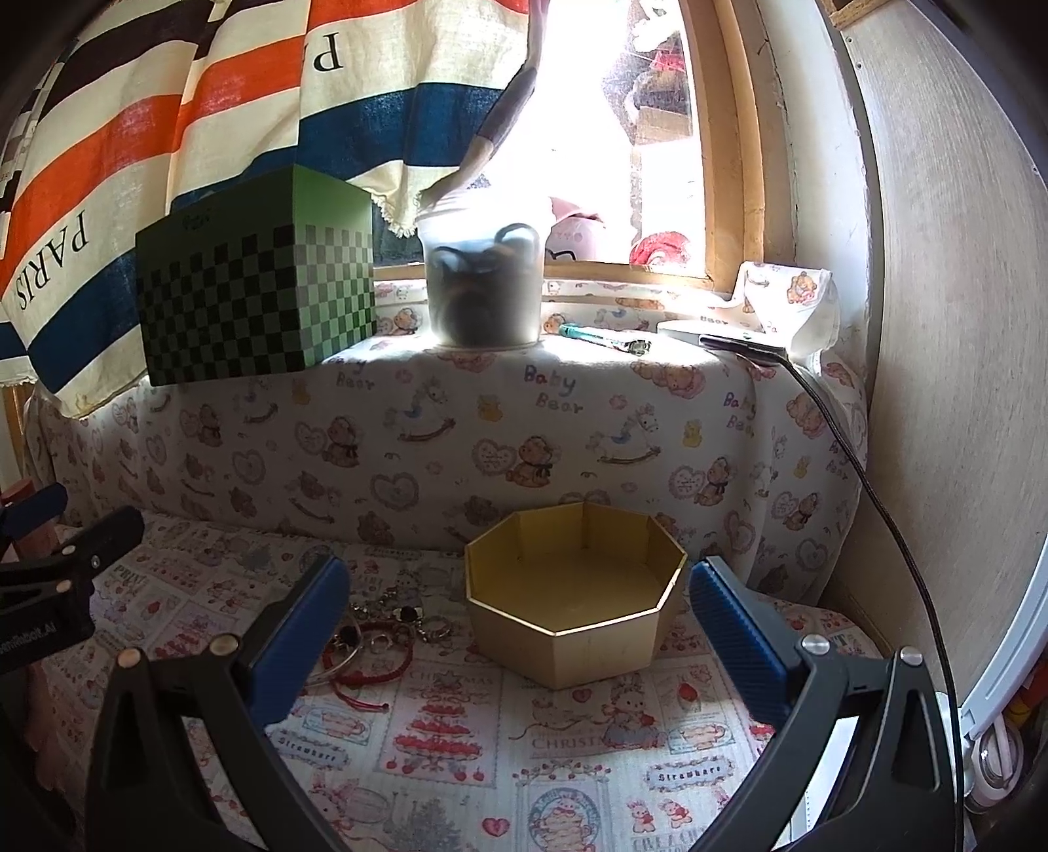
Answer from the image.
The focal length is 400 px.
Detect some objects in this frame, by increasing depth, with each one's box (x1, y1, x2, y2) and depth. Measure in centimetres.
- red string bracelet: [322, 621, 414, 712], 17.0 cm
- green checkered box: [136, 165, 375, 385], 19.2 cm
- translucent plastic container: [418, 187, 553, 349], 22.2 cm
- gold octagonal box: [465, 503, 686, 689], 23.5 cm
- teal pen: [559, 323, 651, 357], 24.9 cm

